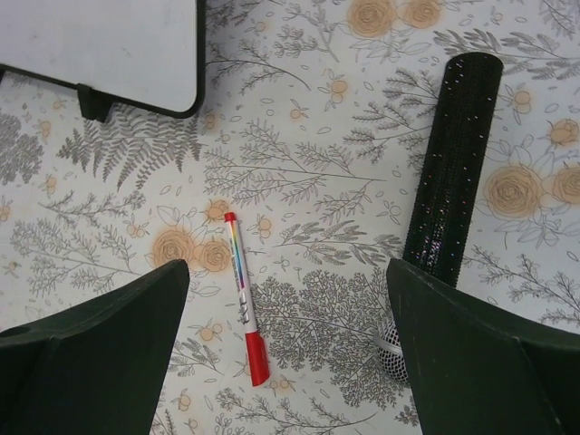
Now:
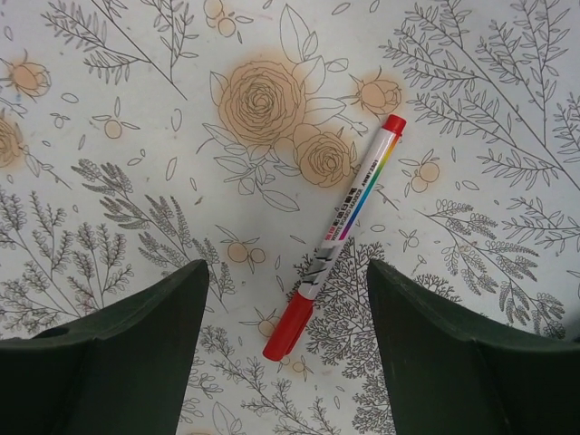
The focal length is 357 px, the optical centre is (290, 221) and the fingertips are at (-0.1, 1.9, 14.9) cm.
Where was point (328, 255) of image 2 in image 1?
[242, 300]
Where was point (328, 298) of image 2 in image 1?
[268, 326]
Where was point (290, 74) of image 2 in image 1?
[176, 231]
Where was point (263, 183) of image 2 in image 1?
[196, 288]
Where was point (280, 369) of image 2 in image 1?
[275, 393]
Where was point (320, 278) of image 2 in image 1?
[249, 316]
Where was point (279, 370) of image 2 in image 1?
[275, 394]
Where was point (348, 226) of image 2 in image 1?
[241, 278]
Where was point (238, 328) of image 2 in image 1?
[235, 381]
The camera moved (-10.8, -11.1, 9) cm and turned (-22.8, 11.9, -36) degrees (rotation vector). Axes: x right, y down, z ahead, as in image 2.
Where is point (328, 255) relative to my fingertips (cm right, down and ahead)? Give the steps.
Same point in image 1: (242, 300)
Lens distortion: small
Without the rotation = (242, 300) rotated by (22.8, -11.9, 36) degrees = (171, 94)
Disparity in y = 94 − 255 = -161 px
Pixels from centre = 94 − 221 = -127 px
Depth = (focal length × move down − pixels from centre × move ahead) / disparity = (357 × (-11.1) − (-127) × 9) / (-161) = (-3962.7 − (-1143)) / (-161) = -2819.7 / (-161) = 17.5 cm
Right of the camera = (x − centre x) × depth / focal length = (328 − 290) × 17.5 / 357 = 1.9 cm
Down from the camera = (y − centre y) × depth / focal length = (255 − 221) × 17.5 / 357 = 1.7 cm
Offset = (right, down, depth) − fingertips = (1.9, 1.7, 17.5) − (-0.1, 1.9, 14.9) = (2.0, -0.2, 2.6) cm
Would closing now pinch that exact spot? no
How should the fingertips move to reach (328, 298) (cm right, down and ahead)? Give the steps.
Same point in image 1: (268, 326)
Lens distortion: small
Without the rotation = (268, 326) rotated by (22.8, -11.9, 36) degrees = (181, 134)
Disparity in y = 134 − 298 = -164 px
Pixels from centre = 134 − 221 = -87 px
Depth = (focal length × move down − pixels from centre × move ahead) / disparity = (357 × (-11.1) − (-87) × 9) / (-164) = (-3962.7 − (-783)) / (-164) = -3179.7 / (-164) = 19.4 cm
Right of the camera = (x − centre x) × depth / focal length = (328 − 290) × 19.4 / 357 = 2.1 cm
Down from the camera = (y − centre y) × depth / focal length = (298 − 221) × 19.4 / 357 = 4.2 cm
Offset = (right, down, depth) − fingertips = (2.1, 4.2, 19.4) − (-0.1, 1.9, 14.9) = (2.2, 2.3, 4.5) cm
Would closing now pinch that exact spot? no
